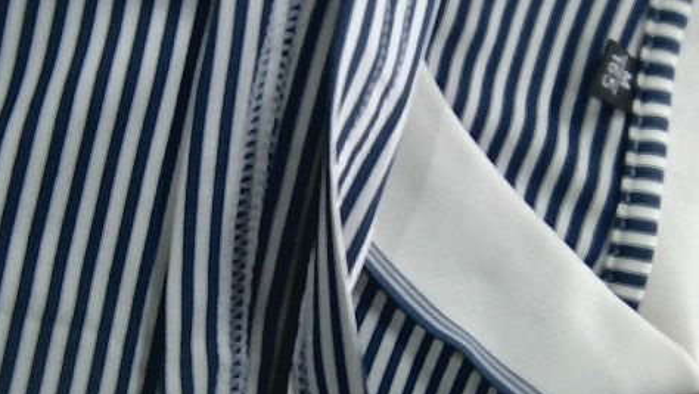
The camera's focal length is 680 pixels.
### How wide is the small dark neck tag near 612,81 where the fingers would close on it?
0.010 m.

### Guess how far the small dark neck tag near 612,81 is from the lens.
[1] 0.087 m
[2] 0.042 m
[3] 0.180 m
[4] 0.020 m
3

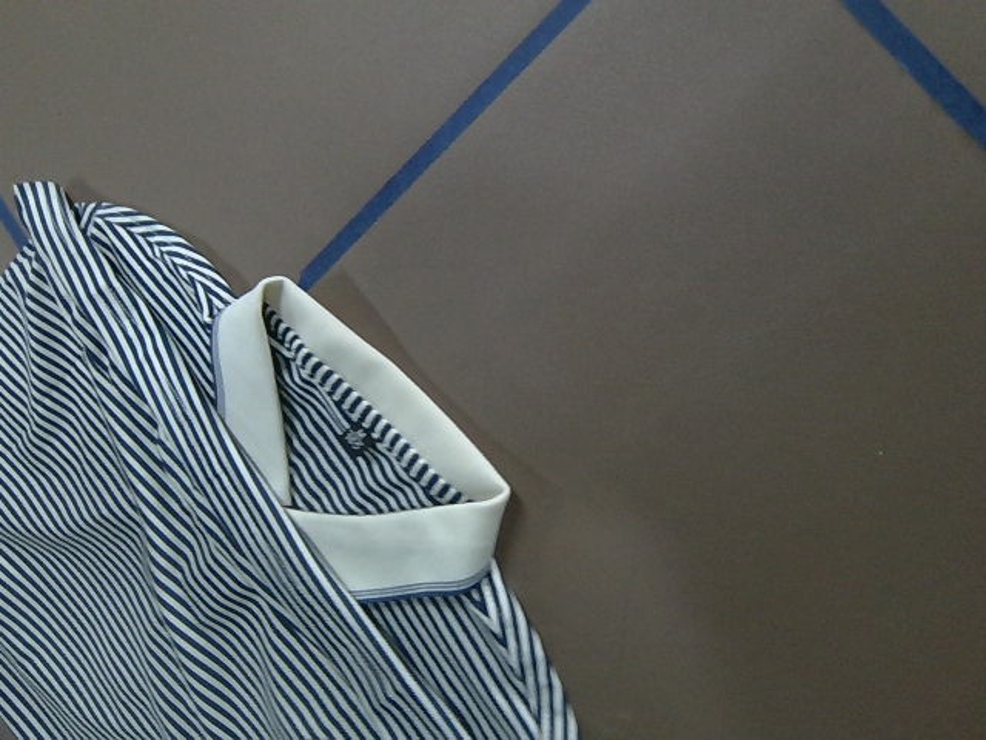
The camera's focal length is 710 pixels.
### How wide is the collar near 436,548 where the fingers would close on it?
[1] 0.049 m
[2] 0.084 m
2

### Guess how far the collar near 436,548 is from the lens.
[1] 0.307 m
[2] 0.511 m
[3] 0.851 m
1

